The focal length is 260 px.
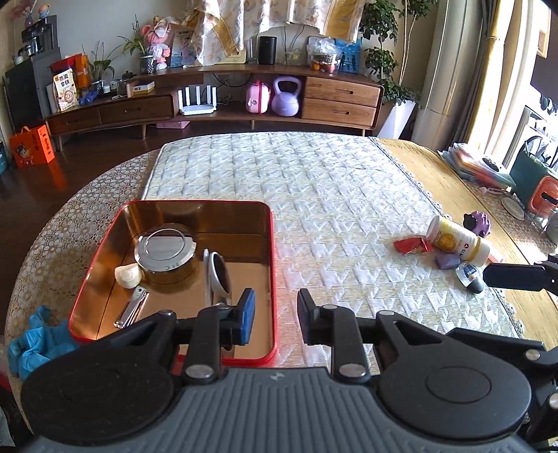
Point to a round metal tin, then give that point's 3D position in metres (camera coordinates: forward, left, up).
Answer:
[163, 244], at (0.280, 0.129, -0.013)

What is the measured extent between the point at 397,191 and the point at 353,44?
1.66 m

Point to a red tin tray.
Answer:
[269,244]

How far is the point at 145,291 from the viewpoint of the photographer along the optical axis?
256mm

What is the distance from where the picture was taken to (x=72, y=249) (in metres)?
0.30

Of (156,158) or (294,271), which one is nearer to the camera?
(294,271)

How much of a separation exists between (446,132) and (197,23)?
189.4 centimetres

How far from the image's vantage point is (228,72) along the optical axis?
1.40 metres

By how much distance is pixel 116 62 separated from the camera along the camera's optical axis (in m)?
1.41

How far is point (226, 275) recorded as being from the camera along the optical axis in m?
0.28

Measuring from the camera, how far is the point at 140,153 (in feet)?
4.88

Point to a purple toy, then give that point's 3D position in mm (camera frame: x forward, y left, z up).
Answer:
(478, 223), at (353, -350, 16)

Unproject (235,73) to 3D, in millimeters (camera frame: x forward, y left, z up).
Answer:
(1653, 301, 1168)

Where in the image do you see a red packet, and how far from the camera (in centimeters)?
(412, 245), 33.0 centimeters

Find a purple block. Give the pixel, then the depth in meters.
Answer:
(446, 260), 0.315 meters

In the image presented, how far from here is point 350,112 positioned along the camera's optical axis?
1.55 metres

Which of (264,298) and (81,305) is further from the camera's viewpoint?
(264,298)

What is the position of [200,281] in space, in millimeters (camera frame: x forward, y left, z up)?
(287, 87, -56)

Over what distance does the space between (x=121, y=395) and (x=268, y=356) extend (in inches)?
5.63

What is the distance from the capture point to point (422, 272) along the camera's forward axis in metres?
0.32

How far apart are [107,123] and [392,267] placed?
6.393ft

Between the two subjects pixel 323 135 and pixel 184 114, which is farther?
pixel 184 114

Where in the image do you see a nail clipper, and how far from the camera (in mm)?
[132, 309], 233 mm
